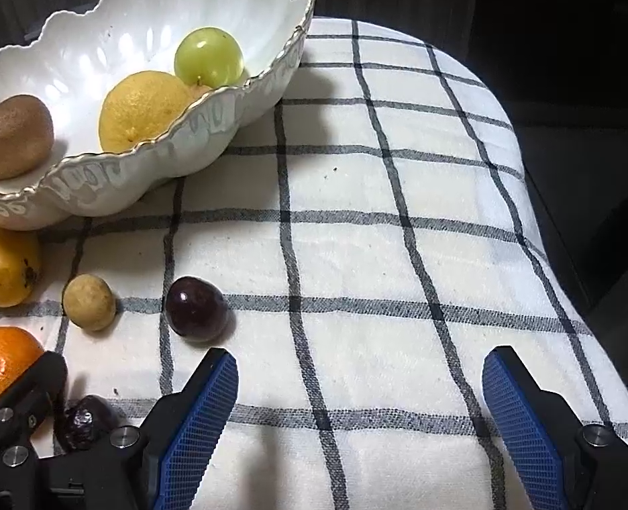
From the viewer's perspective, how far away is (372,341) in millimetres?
169

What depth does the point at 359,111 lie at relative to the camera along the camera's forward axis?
26.1cm

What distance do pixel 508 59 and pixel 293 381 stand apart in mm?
684

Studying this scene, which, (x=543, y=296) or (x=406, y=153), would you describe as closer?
(x=543, y=296)

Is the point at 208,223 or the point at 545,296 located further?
the point at 208,223

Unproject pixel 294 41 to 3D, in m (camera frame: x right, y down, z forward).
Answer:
(-0.011, -0.103, 0.182)

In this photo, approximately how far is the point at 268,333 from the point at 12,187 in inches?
8.20

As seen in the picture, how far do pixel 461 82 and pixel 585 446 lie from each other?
28.1 centimetres

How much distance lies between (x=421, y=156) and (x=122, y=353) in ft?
0.633

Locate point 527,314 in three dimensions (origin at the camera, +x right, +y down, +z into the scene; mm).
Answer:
(96, 28, 168)

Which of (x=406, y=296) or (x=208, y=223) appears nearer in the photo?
(x=406, y=296)

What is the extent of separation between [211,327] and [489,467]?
0.123 metres

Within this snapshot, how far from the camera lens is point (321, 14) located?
74.5 centimetres

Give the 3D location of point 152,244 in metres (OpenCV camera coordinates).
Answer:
(-0.086, -0.005, 0.209)

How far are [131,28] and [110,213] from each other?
24.2cm

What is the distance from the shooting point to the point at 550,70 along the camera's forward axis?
48.5cm

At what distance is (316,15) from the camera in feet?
2.446

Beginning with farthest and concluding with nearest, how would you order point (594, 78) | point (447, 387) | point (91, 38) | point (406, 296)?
point (594, 78) → point (91, 38) → point (406, 296) → point (447, 387)

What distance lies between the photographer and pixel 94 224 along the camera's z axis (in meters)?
0.222

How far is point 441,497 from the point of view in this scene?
12.7 centimetres

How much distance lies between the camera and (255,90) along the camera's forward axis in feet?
0.608

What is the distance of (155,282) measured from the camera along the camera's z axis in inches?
7.66

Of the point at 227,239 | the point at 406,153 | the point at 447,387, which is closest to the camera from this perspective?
the point at 447,387
